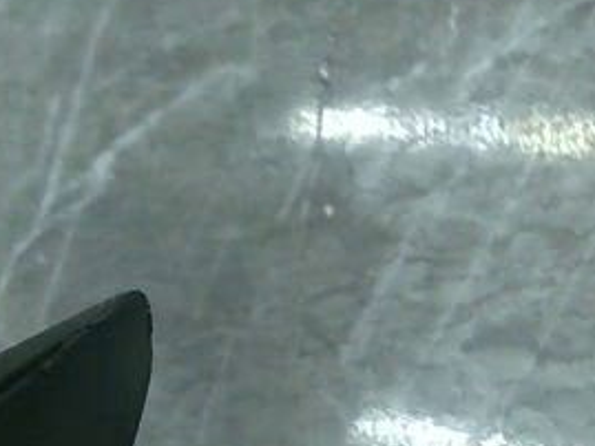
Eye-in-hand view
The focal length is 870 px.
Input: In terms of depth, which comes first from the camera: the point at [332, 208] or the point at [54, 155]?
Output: The point at [332, 208].
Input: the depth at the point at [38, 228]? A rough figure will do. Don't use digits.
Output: Forty-three centimetres.
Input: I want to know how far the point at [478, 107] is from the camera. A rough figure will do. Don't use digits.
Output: Thirty-two centimetres.
